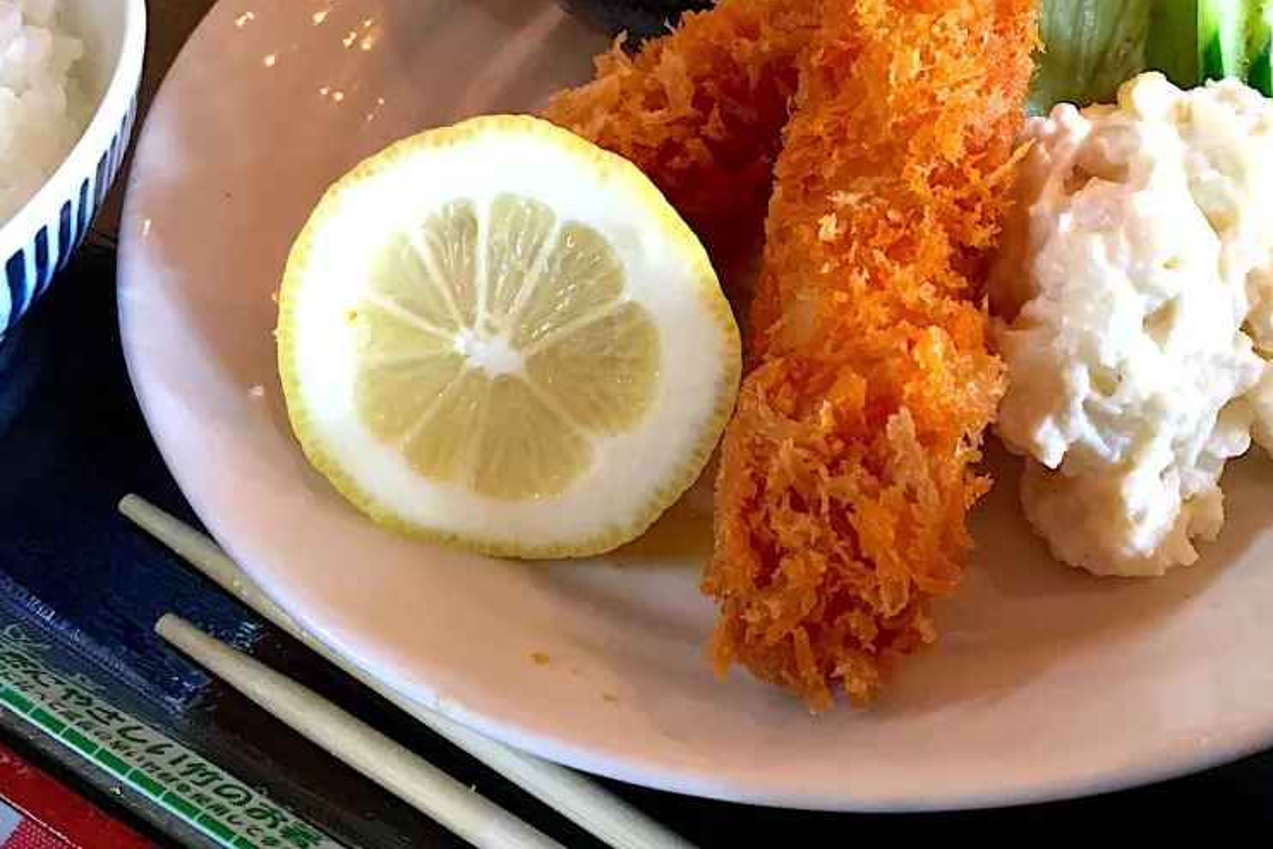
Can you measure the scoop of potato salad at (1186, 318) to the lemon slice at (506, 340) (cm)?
I get 9.4 cm.
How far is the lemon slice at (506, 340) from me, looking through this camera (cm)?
Close to 25.4 cm.
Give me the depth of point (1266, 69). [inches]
Close to 10.9 in.
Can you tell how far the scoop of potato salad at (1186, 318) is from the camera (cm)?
Its depth is about 25.0 cm.
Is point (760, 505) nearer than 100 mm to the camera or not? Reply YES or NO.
NO
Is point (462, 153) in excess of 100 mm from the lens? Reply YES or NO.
YES
